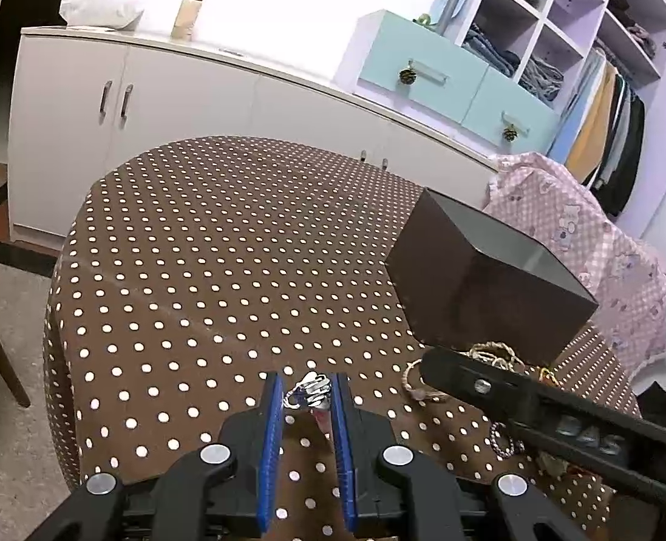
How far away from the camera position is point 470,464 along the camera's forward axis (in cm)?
15.2

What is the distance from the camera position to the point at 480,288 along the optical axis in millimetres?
202

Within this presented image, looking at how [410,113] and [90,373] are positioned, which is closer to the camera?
[90,373]

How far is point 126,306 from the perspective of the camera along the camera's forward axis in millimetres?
149

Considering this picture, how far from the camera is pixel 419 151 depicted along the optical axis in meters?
1.05

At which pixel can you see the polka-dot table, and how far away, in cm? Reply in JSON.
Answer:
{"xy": [214, 256], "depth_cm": 20.7}

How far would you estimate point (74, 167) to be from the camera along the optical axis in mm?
902

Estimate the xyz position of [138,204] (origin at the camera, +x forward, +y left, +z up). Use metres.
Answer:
(0.221, 0.127, 0.045)

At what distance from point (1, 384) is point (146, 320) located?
34.57 inches

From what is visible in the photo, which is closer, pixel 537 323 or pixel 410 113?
pixel 537 323

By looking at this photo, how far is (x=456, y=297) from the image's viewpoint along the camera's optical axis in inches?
8.01

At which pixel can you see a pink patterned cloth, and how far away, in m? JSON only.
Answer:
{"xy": [584, 232], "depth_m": 0.819}

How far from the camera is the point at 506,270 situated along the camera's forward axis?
0.644 ft

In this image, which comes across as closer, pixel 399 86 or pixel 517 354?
pixel 517 354

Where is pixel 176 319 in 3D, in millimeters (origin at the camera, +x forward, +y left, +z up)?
(157, 70, -21)

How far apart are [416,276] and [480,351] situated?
65 mm

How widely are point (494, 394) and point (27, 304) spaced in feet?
3.89

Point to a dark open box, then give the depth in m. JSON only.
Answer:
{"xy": [487, 280], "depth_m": 0.199}

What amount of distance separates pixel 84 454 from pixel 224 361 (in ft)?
0.23

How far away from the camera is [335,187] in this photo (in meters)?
0.40
